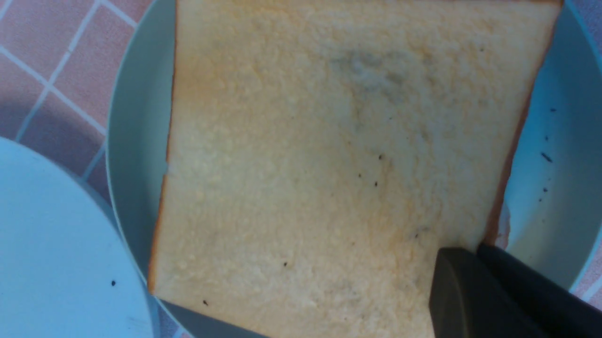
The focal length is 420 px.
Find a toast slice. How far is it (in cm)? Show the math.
Location: (350, 106)
Opposite edges: (168, 169), (509, 169)
Size in pixels = 509 − 168 = 341 px
True size ≈ 10.0 cm
Depth = focal length × true size ÷ size in pixels = 420 × 10.0 ÷ 341 = 12.3 cm
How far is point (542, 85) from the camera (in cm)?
16.5
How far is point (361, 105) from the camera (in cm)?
11.8
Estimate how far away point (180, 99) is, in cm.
13.4
